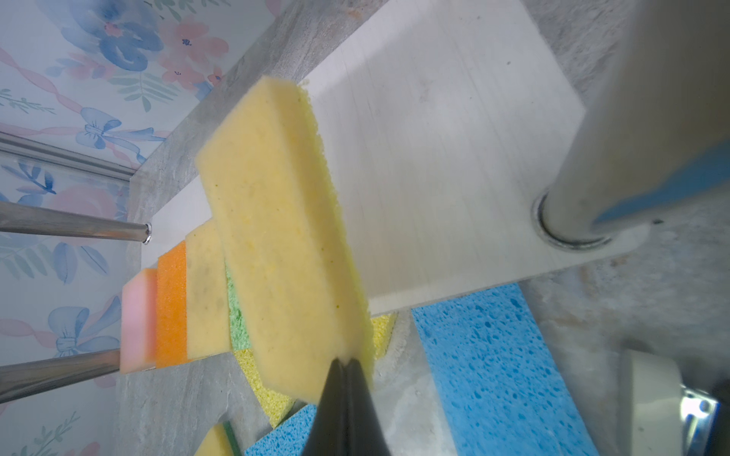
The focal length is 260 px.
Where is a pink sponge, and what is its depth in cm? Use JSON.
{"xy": [140, 290], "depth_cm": 30.5}
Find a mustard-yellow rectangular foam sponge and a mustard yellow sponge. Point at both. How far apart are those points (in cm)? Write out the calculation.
Mustard-yellow rectangular foam sponge: at (209, 333), depth ≈ 23.0 cm
Mustard yellow sponge: at (275, 410), depth ≈ 26.5 cm
Gap across the image ≈ 10.1 cm
Depth gap = 26.5 - 23.0 = 3.5 cm
Straight-line distance = √(gap across the image² + depth gap²) = √(10.1² + 3.5²) = 10.7 cm
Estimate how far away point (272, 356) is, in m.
0.121
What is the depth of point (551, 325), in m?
0.167
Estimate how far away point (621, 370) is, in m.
0.141
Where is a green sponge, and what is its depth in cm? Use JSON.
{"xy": [237, 334], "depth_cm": 21.0}
